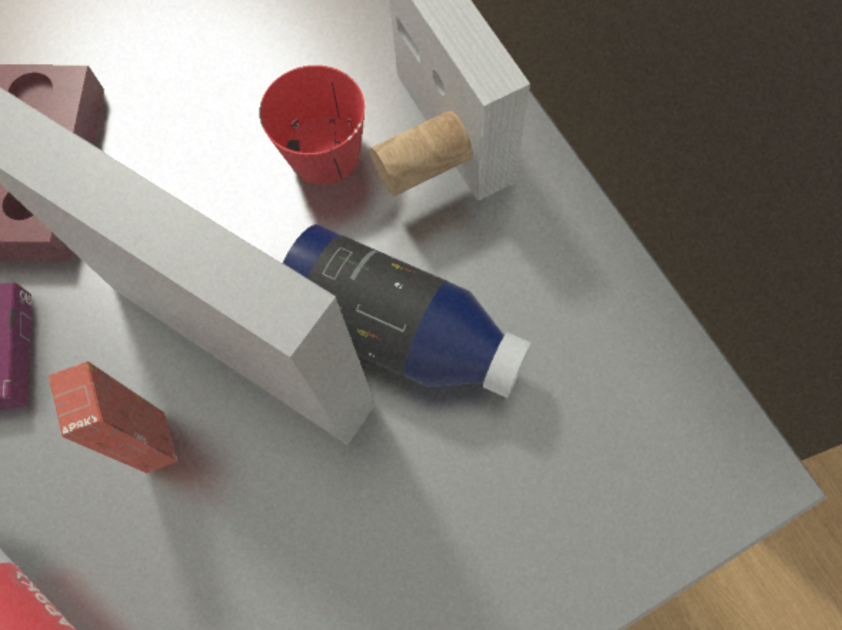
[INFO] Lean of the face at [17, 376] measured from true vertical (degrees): 1
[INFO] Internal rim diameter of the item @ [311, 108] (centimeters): 6
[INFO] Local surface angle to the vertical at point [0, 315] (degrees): 90
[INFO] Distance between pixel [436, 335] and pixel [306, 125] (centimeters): 17
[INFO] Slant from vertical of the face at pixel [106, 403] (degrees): 0
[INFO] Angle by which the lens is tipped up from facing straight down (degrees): 20
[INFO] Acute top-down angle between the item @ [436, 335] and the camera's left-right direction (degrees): 26
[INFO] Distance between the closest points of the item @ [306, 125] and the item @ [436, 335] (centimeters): 4
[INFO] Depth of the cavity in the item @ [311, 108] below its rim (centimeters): 4
